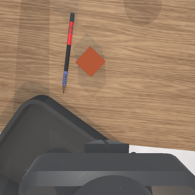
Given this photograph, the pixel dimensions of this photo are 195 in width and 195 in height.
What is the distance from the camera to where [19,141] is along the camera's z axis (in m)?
0.358

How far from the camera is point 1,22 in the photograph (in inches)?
12.42

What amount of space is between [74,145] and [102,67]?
0.173m

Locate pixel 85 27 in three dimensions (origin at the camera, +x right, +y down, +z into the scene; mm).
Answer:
(-23, -131, 318)

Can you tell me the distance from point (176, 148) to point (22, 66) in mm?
362

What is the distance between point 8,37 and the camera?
1.052 ft

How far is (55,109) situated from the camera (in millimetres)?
303

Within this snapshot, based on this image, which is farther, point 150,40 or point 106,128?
point 106,128

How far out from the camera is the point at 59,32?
0.319 m

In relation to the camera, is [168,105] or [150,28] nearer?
[150,28]

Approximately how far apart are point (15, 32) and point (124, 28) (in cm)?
20.4

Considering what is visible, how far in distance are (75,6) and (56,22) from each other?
0.150ft

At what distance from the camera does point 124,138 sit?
1.183ft

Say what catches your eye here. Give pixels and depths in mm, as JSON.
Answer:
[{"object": "tray", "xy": [31, 142], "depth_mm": 359}, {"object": "block", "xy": [90, 61], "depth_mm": 293}, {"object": "pencil", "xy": [68, 50], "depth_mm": 319}]

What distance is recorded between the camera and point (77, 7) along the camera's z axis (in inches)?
12.24

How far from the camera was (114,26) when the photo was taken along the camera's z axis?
31.8 centimetres

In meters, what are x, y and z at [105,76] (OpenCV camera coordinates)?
(0.016, -0.041, 0.335)
